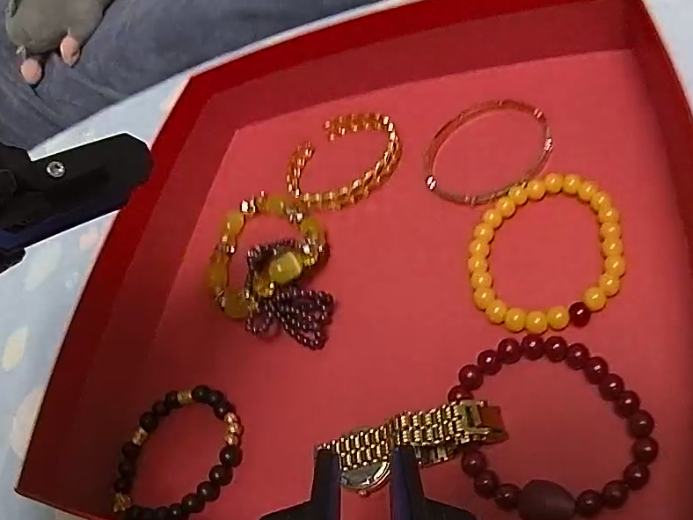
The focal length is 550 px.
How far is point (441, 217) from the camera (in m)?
0.215
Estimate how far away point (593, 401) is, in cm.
15.4
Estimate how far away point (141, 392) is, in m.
0.241
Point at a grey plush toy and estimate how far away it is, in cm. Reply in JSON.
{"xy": [55, 9], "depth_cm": 82.0}
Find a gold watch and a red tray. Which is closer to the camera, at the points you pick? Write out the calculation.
Gold watch: pixel (436, 434), depth ≈ 16.2 cm
Red tray: pixel (573, 45), depth ≈ 22.1 cm
Compare the depths: 16.2 < 22.1
Answer: gold watch
